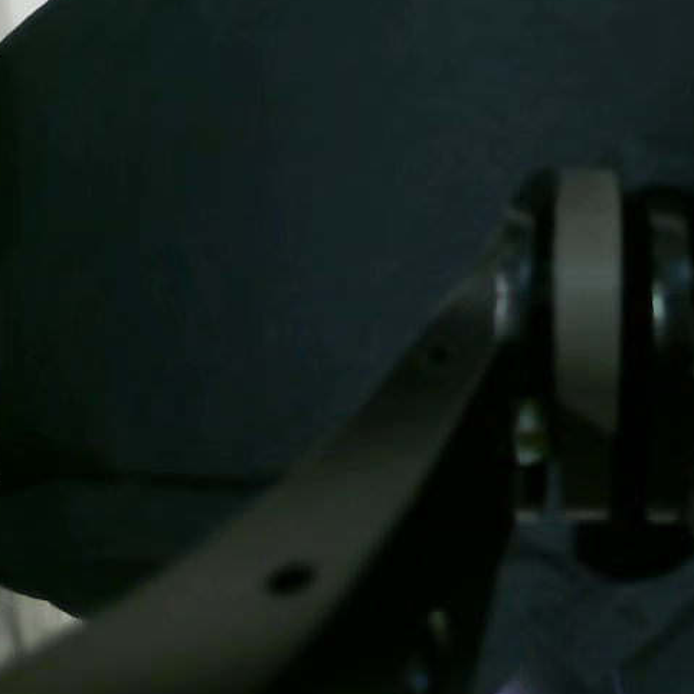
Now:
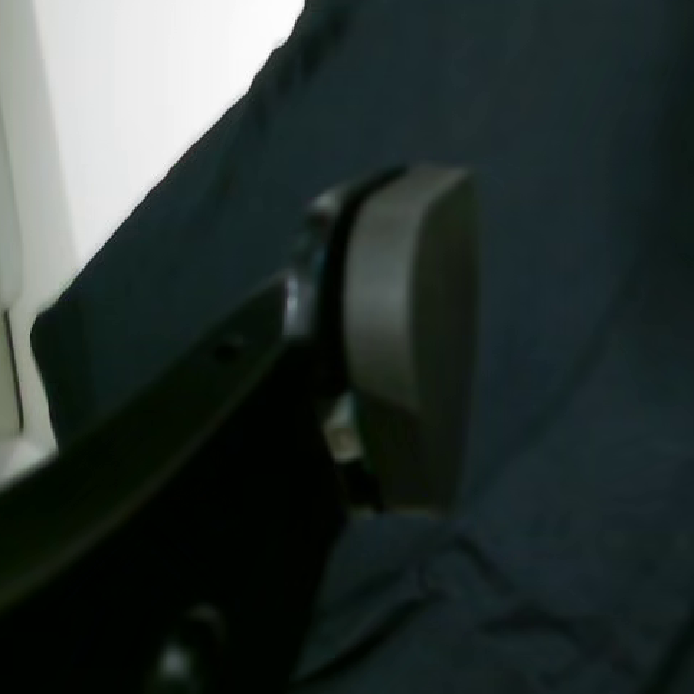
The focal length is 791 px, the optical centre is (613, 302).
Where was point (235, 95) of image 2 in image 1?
out of view
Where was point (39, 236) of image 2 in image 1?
out of view
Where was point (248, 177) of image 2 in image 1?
out of view
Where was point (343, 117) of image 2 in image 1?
out of view
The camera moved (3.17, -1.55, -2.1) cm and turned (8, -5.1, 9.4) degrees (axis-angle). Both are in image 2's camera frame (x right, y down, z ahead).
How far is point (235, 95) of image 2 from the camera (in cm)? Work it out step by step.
Match in image 1: out of view, so can't triangulate
Depth by eye ~ 37.4 cm
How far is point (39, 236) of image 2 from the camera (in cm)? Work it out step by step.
Match in image 1: out of view, so can't triangulate
Depth by eye ~ 58.5 cm
